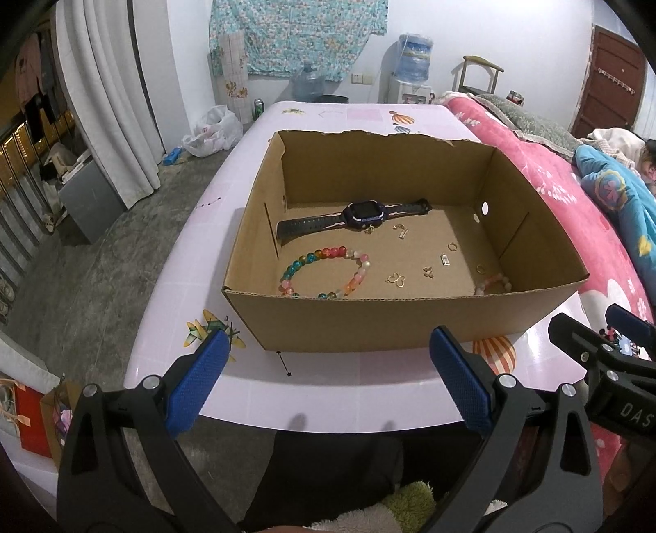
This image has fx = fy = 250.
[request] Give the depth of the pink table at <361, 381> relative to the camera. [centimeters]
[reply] Looks like 20.7 centimeters.
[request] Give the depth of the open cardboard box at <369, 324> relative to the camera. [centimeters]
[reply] Looks like 16.6 centimeters.
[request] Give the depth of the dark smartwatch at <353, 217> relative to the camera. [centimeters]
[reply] Looks like 31.0 centimeters.
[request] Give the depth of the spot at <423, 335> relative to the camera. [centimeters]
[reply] Looks like 19.0 centimeters.
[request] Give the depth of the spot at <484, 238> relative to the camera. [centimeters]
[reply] Looks like 30.9 centimeters.
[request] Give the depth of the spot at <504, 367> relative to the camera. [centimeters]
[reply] Looks like 20.2 centimeters.
